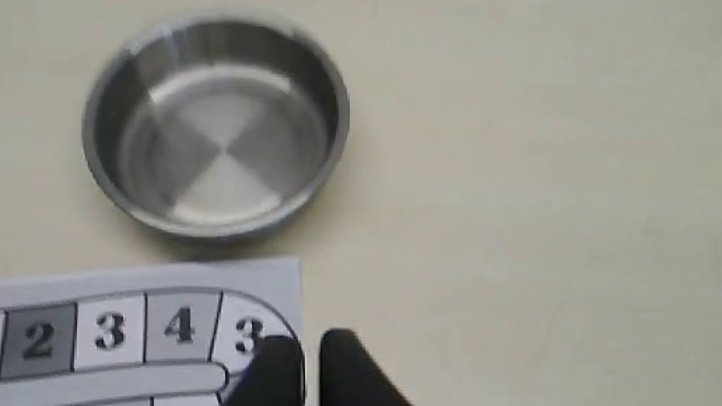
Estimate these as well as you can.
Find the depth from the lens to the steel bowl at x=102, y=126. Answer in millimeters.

About 476 millimeters from the camera.

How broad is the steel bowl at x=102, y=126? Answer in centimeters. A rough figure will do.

Just about 18 centimeters.

